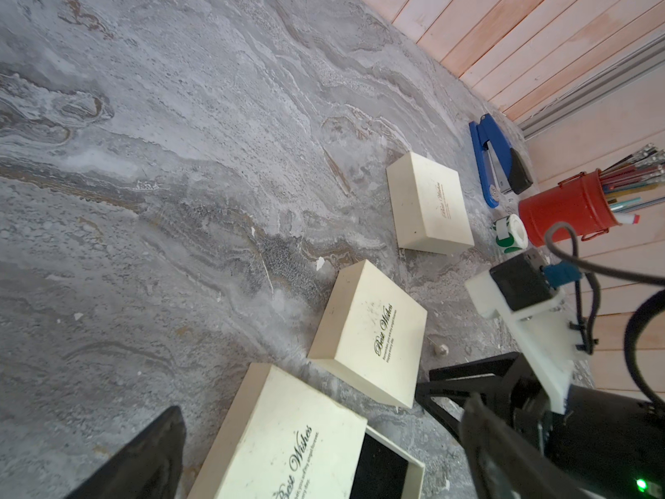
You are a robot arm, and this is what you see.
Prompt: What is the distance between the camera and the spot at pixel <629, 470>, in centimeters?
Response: That's 15.1 cm.

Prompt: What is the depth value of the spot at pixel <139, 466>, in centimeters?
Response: That's 6.9 cm.

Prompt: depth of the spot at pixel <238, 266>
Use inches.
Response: Estimated at 7.7 in.

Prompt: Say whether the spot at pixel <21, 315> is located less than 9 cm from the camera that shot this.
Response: nope

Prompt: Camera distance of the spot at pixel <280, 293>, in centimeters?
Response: The camera is 20.8 cm from the spot at pixel <280, 293>.

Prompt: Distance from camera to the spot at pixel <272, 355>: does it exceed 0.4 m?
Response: nope

